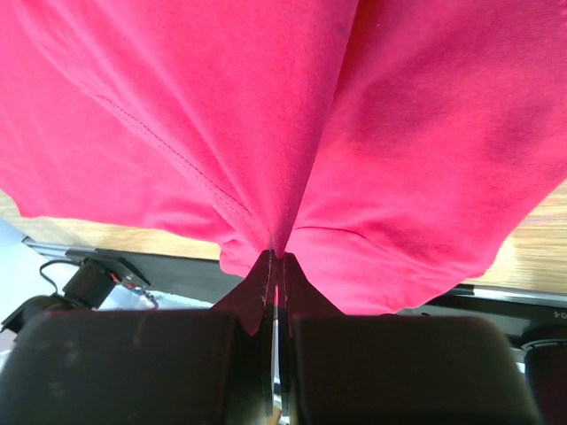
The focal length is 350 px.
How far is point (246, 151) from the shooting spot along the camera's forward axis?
15.8 centimetres

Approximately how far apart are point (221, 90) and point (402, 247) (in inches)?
5.11

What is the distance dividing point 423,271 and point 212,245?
201 millimetres

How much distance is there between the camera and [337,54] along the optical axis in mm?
122

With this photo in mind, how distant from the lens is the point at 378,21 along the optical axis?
0.12m

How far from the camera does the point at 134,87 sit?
16.1 cm

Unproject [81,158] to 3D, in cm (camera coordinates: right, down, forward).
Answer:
(-17.5, -4.7, 29.6)

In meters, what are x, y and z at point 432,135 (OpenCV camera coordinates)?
(0.061, -0.032, 0.143)

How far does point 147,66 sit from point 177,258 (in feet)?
0.96

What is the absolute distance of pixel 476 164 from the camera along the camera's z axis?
14.3 cm

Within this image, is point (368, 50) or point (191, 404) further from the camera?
point (368, 50)

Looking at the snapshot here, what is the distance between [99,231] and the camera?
45.9cm

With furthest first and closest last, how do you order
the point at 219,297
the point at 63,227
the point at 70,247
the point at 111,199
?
1. the point at 70,247
2. the point at 63,227
3. the point at 219,297
4. the point at 111,199

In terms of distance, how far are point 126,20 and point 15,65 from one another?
144 millimetres

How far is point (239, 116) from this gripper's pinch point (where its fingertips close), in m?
0.06

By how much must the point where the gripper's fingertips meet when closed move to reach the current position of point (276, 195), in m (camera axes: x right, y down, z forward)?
(-0.001, -0.025, 0.003)

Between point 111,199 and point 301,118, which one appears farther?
point 111,199

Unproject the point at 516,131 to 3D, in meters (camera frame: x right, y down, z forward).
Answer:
(0.085, -0.030, 0.127)

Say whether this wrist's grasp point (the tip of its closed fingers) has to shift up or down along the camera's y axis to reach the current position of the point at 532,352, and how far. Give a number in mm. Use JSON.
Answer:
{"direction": "down", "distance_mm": 67}

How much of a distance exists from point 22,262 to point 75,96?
69.7 cm

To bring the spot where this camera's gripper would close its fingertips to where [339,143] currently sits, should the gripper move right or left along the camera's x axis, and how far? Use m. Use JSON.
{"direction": "right", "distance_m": 0.030}

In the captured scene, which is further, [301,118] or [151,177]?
[151,177]

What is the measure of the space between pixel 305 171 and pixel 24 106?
25.1 centimetres

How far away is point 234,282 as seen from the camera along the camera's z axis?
389mm

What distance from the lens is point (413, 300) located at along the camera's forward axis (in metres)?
0.25

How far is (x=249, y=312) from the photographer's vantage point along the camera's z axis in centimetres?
7.9

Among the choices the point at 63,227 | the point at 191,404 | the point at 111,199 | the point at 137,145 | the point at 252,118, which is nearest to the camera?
the point at 191,404
